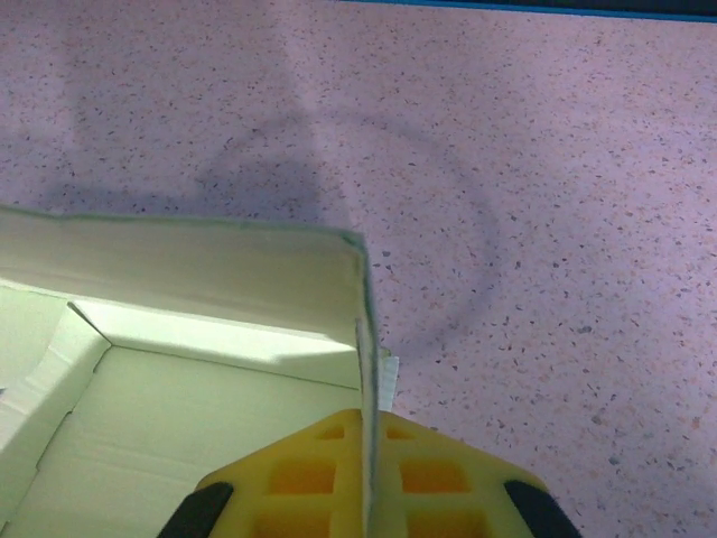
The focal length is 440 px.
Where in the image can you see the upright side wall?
[364, 325]

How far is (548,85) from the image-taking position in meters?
0.31

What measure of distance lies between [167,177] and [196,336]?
136 mm

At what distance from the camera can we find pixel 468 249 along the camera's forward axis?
0.804ft

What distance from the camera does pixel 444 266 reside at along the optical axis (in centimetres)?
24.0

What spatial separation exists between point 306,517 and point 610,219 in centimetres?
25.5

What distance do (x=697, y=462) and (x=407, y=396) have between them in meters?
0.13

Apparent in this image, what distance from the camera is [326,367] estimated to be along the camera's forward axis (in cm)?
18.6

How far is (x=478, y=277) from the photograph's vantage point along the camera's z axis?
23.6 centimetres

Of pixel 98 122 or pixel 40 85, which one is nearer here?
pixel 98 122

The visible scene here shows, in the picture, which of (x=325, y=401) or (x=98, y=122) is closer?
(x=325, y=401)

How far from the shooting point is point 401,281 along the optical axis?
0.775 feet

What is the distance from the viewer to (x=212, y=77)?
0.33 metres

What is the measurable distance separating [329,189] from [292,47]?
153mm

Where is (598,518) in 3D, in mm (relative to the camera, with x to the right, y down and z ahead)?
(98, 100, 177)

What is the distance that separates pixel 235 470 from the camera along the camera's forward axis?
0.07m

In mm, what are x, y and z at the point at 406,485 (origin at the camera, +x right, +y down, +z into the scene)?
(7, 34, 70)

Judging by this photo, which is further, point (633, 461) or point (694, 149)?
point (694, 149)
